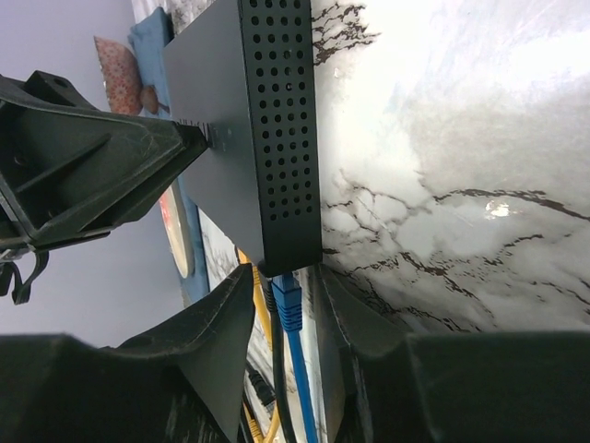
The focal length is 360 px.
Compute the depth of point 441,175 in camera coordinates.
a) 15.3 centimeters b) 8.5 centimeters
b
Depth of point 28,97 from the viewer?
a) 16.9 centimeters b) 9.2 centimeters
a
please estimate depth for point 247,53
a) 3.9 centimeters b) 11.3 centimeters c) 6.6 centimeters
b
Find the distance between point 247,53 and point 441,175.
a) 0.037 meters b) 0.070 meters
b
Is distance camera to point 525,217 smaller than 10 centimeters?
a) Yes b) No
a
